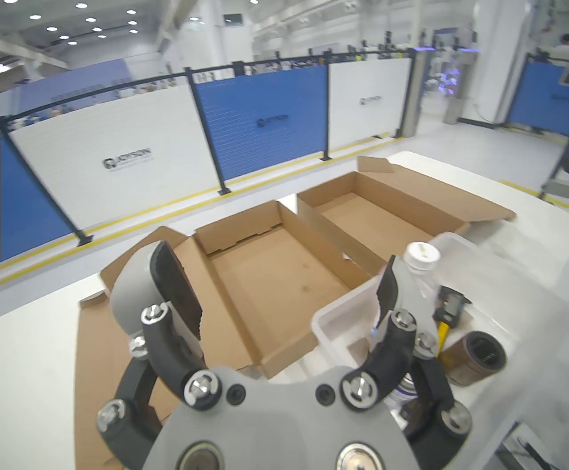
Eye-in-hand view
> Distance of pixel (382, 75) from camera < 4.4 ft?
No.
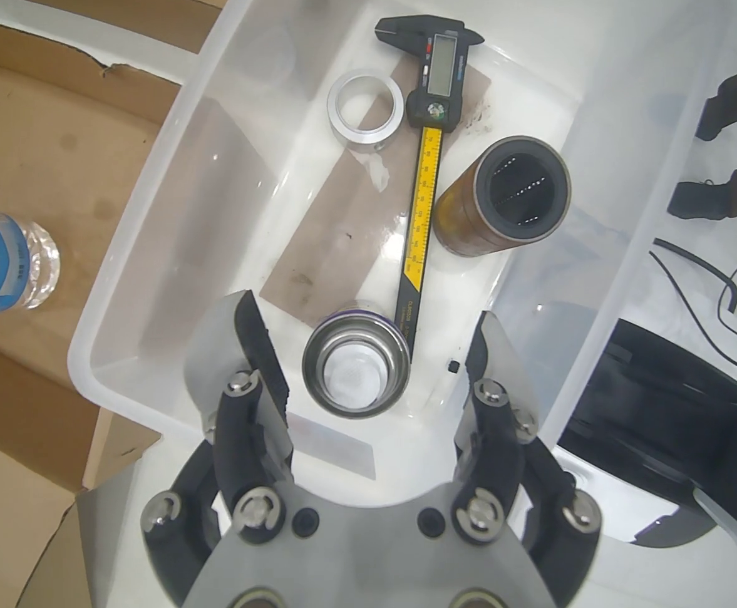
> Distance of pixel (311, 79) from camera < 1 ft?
Yes.
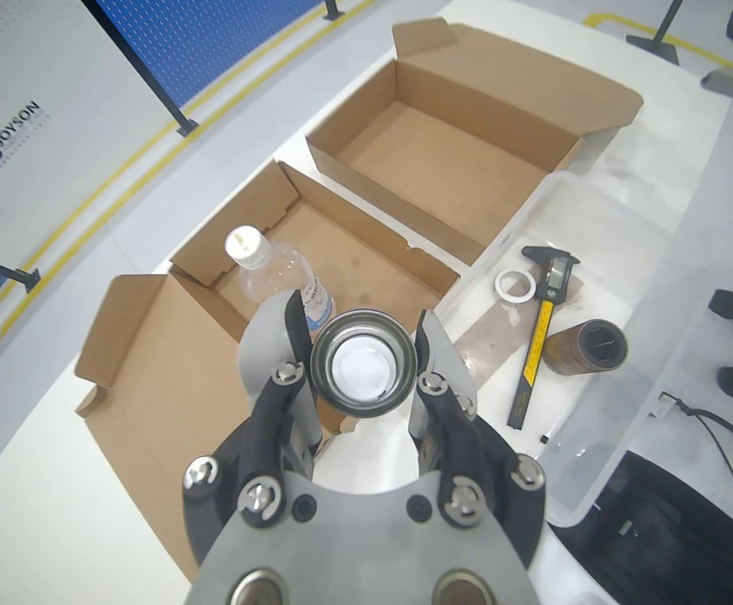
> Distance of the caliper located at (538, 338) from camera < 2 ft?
Yes.
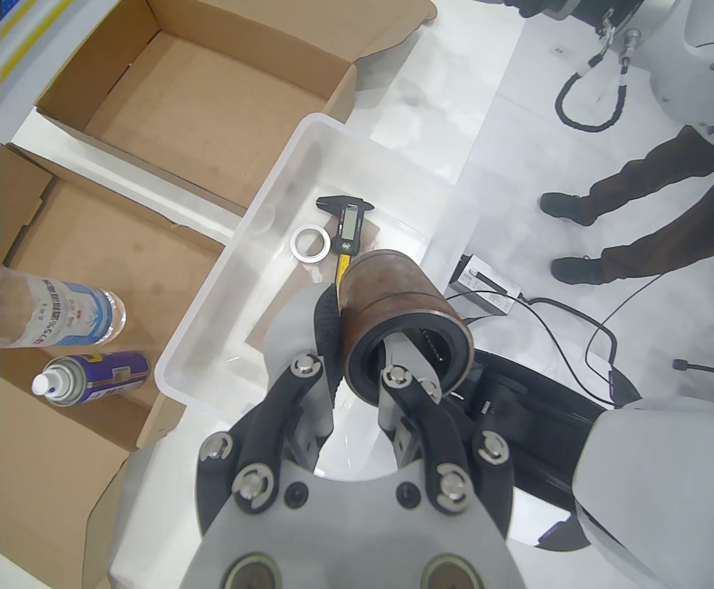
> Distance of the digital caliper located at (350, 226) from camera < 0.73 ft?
No.
